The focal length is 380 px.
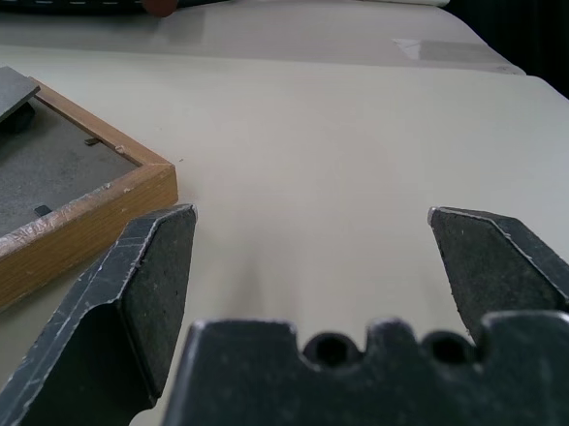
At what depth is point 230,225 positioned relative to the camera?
0.168 metres

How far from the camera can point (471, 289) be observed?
0.084 m

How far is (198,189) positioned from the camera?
0.185 m

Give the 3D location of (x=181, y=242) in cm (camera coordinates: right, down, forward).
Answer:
(-2.5, 0.7, 9.3)

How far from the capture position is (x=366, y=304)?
0.141 metres

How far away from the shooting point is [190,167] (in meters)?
0.196

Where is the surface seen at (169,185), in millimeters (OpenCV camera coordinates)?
(-50, -12, 166)

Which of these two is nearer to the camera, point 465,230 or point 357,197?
point 465,230

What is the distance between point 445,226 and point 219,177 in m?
0.121

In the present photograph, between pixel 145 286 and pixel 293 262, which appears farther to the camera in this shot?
pixel 293 262

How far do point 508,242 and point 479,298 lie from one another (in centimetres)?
1.6

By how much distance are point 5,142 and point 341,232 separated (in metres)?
0.159

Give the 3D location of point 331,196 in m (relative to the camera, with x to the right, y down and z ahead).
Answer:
(0.023, -0.008, 0.185)

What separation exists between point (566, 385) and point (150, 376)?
63mm

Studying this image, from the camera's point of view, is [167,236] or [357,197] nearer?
[167,236]

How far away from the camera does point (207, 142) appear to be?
0.211 metres

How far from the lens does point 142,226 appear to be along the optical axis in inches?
3.05

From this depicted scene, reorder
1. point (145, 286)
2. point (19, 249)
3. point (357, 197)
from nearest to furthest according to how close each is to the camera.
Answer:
point (145, 286) → point (19, 249) → point (357, 197)

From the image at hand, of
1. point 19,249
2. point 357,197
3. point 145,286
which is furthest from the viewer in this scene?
point 357,197

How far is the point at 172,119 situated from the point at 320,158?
0.091m

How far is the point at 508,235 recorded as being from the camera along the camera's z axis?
7.3 centimetres

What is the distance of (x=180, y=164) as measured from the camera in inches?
7.81

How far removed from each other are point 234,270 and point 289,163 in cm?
7.5
